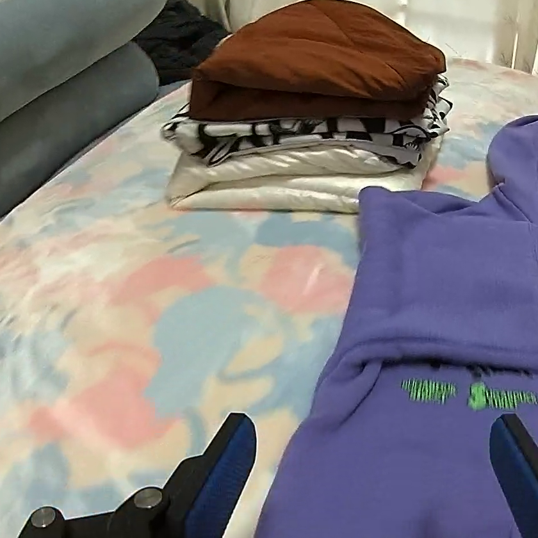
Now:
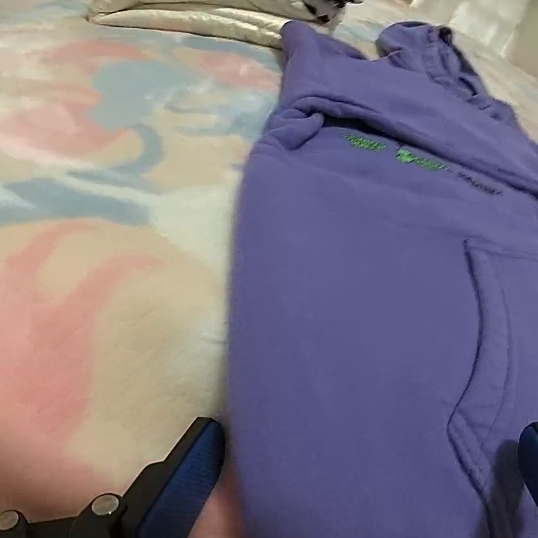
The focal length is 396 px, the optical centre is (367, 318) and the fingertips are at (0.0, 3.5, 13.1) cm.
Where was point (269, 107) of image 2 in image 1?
[327, 353]
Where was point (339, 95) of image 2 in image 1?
[397, 328]
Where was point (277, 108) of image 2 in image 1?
[331, 358]
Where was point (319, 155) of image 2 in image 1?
[369, 426]
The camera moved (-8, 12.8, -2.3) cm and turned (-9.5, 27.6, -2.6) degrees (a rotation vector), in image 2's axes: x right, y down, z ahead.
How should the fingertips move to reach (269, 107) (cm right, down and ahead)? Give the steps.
Match in image 1: (327, 353)
Lens distortion: too large to triangulate
Estimated depth ≈ 25.5 cm
Right of the camera ≈ -7.2 cm
Down from the camera ≈ -15.5 cm
Offset = (right, down, depth) - fingertips = (-7.2, -15.5, 25.5) - (0.0, 3.5, 13.1) = (-7.2, -19.0, 12.4) cm
Between the fingers? no
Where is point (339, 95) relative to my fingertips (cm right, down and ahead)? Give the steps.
Match in image 1: (397, 328)
Lens distortion: too large to triangulate
Estimated depth ≈ 26.1 cm
Right of the camera ≈ -2.1 cm
Down from the camera ≈ -16.6 cm
Offset = (right, down, depth) - fingertips = (-2.1, -16.6, 26.1) - (0.0, 3.5, 13.1) = (-2.1, -20.1, 13.0) cm
Between the fingers? no
